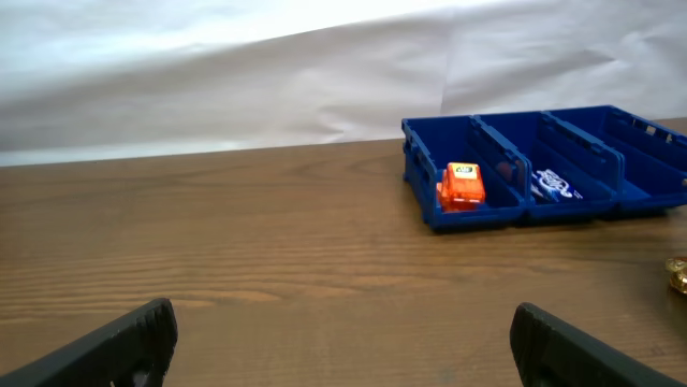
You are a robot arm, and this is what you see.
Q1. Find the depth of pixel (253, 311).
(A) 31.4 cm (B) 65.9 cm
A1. A

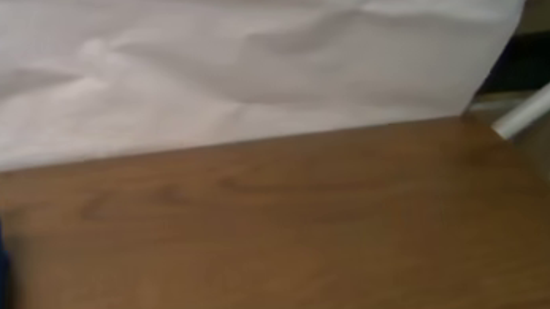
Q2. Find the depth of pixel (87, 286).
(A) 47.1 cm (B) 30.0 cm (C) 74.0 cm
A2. A

